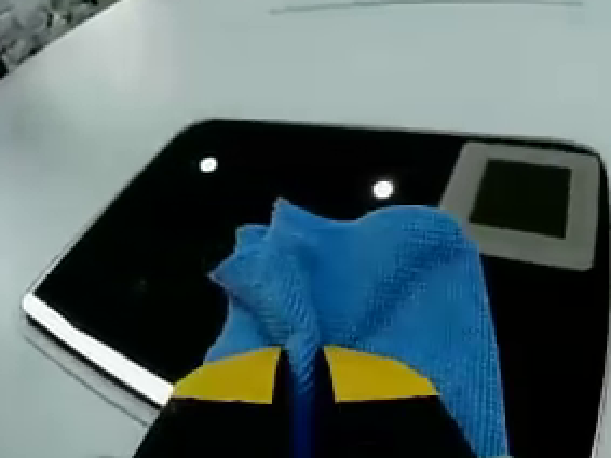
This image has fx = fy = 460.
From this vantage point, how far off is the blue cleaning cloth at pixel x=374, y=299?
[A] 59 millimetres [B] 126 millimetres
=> [B] 126 millimetres
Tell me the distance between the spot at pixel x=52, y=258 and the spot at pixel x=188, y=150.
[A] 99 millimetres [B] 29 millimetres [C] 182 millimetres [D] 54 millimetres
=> [A] 99 millimetres
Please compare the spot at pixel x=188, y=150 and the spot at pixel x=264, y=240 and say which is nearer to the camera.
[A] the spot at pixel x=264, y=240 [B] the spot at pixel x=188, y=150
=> [A] the spot at pixel x=264, y=240
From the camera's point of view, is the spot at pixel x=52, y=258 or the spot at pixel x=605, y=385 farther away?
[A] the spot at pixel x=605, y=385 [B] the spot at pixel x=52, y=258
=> [B] the spot at pixel x=52, y=258
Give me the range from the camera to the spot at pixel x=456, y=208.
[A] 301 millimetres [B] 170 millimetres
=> [B] 170 millimetres
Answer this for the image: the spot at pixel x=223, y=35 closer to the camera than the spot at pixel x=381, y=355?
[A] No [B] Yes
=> [A] No
